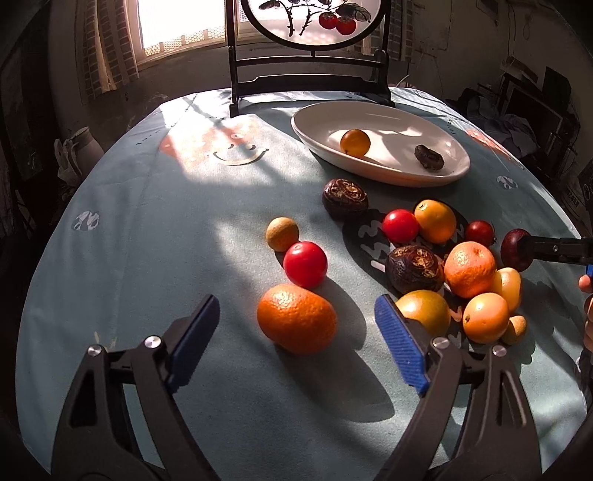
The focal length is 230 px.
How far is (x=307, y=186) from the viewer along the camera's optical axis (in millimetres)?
233

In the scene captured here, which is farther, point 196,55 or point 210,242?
point 196,55

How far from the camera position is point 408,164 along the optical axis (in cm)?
25.9

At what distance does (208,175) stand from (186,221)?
0.073m

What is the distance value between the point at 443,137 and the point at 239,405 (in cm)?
42.6

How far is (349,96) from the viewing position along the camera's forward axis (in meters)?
0.503

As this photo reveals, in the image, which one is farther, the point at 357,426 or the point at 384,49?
the point at 384,49

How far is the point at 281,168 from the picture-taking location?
255mm

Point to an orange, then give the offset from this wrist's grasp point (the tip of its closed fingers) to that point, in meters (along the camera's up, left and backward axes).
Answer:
(297, 318), offset (-0.005, 0.000, 0.027)

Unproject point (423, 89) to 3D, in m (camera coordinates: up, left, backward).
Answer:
(0.843, -0.733, -0.971)

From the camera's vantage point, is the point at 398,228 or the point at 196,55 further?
the point at 196,55

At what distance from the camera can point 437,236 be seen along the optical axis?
6.65 inches

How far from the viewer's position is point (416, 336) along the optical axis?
74mm

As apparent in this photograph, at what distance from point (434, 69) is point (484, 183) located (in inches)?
47.28

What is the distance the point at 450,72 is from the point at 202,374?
1.654 metres

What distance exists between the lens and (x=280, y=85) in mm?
420

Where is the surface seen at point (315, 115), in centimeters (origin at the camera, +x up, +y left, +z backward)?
(18.7, -2.9, -32.3)

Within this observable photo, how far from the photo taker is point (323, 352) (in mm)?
126
